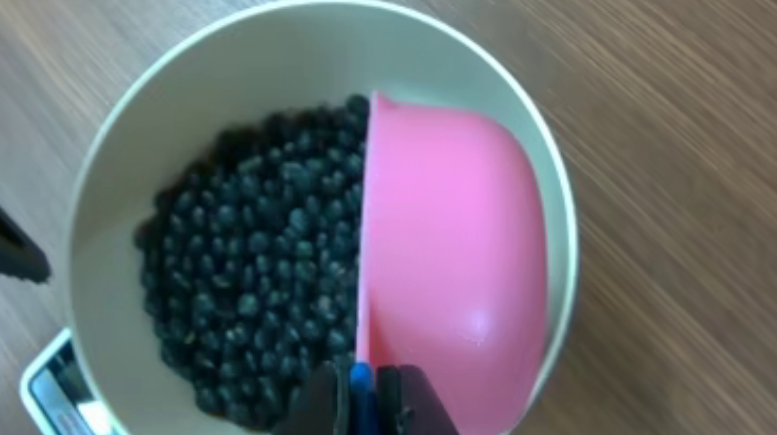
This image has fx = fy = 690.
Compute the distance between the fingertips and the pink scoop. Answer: roughly 3.5 centimetres
